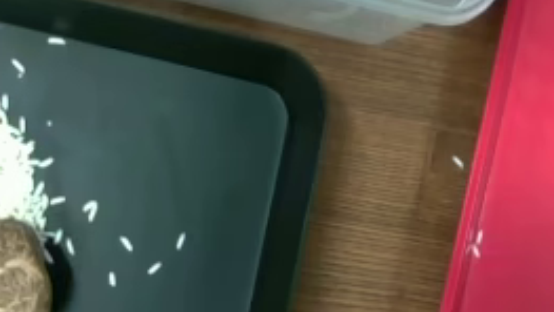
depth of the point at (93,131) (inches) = 12
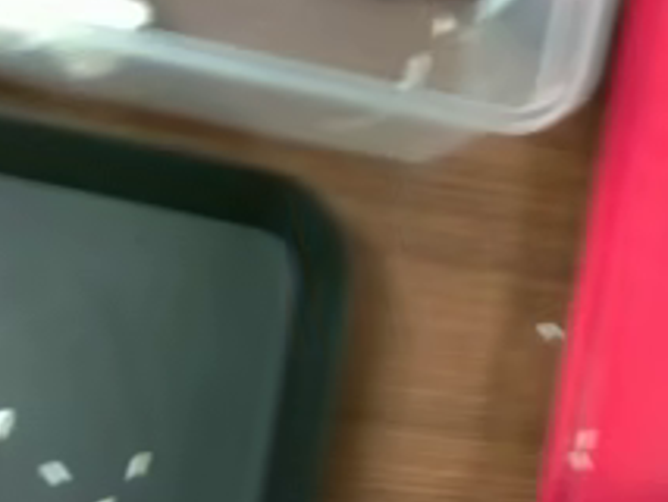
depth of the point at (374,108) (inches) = 9
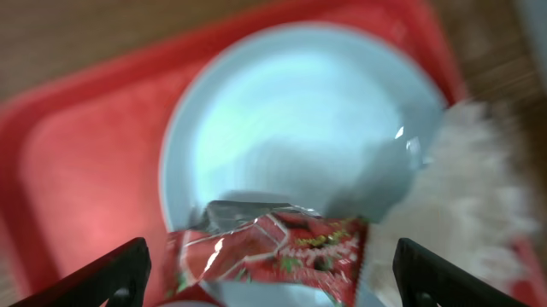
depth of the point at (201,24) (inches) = 7
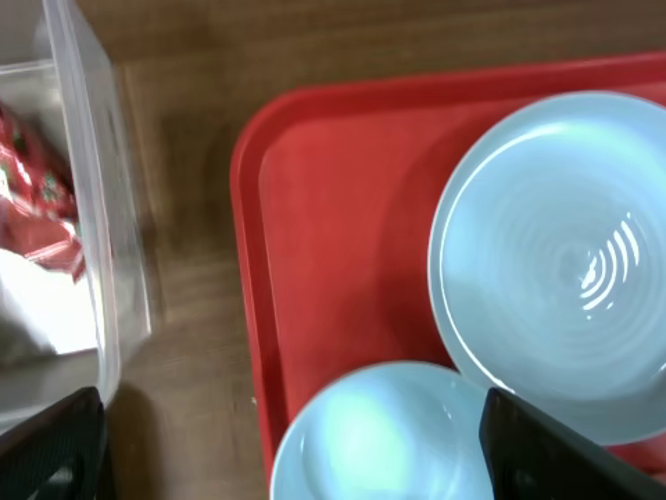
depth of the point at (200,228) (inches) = 10
